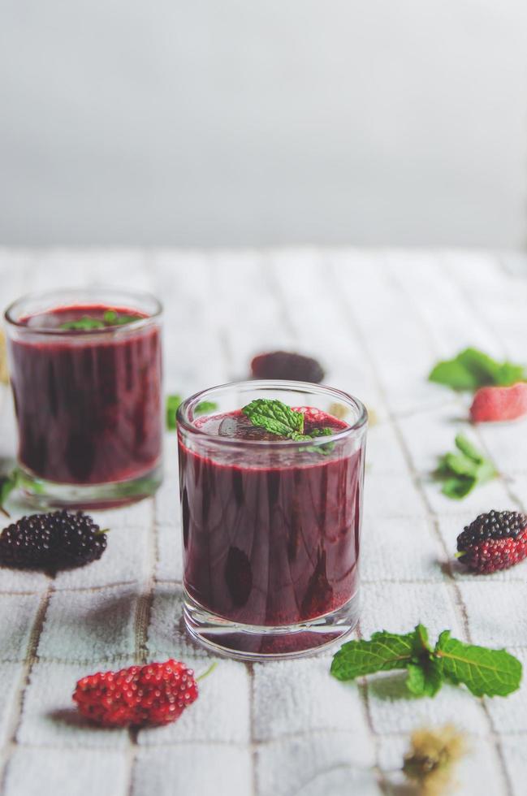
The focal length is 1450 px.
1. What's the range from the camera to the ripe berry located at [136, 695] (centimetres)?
44.9 cm
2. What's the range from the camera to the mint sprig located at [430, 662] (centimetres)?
46.9 cm
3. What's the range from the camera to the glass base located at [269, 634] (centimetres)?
48.0 cm
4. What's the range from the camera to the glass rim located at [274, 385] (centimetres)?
52.0 cm
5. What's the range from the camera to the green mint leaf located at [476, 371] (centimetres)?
72.4 cm
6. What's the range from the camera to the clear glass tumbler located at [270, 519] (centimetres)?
47.1 cm
